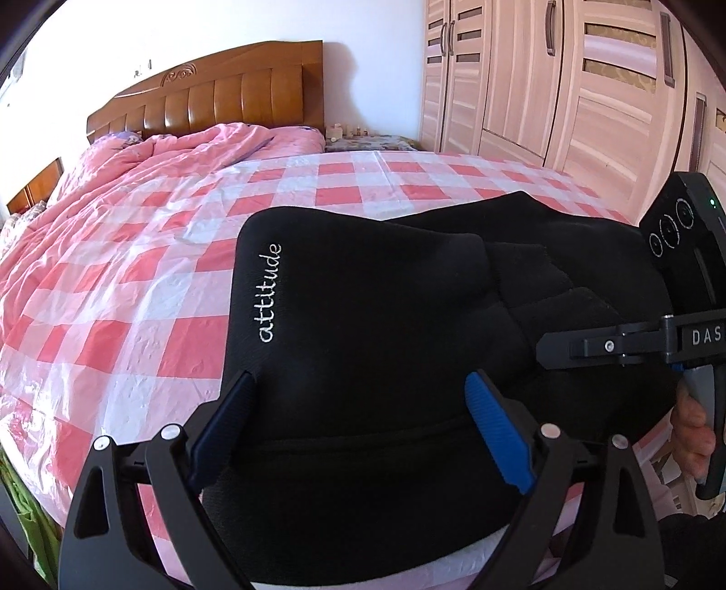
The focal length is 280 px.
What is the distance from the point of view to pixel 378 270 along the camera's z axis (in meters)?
0.159

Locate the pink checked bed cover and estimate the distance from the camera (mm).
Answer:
[136,295], 209 mm

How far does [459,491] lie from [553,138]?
86.6 centimetres

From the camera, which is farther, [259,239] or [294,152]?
[294,152]

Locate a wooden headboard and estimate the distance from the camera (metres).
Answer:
[217,100], 1.136 metres

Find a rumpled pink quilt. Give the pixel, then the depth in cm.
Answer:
[158,159], 83.5 cm

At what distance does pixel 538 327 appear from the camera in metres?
0.138

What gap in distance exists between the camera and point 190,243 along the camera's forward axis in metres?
0.268

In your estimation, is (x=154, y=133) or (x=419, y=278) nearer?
(x=419, y=278)

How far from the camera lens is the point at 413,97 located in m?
1.413

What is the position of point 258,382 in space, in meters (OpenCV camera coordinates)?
(-0.046, 0.039, 0.114)

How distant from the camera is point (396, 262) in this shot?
0.541 feet

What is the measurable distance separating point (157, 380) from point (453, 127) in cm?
143.5

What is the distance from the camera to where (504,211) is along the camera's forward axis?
0.871 ft

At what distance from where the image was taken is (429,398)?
0.118 m

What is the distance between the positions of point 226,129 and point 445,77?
3.645 ft

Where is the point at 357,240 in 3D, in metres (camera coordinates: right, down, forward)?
(-0.003, -0.033, 0.167)

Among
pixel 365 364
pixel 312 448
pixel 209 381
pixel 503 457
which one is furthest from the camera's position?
pixel 209 381

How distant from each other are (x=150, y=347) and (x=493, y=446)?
0.229m

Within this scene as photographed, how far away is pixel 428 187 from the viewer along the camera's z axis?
36.4 centimetres
